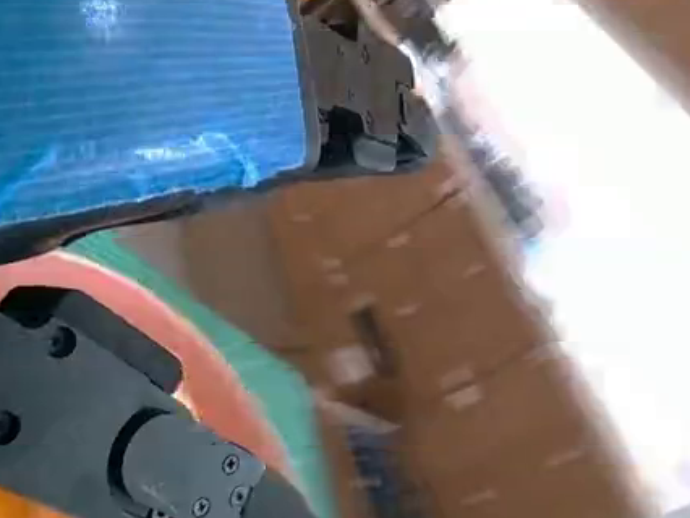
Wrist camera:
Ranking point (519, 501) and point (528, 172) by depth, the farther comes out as point (528, 172).
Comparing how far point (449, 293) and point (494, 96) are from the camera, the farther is point (494, 96).
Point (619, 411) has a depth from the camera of 6.1 feet.
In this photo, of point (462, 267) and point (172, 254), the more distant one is point (462, 267).
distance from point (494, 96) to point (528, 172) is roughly 1.4 feet
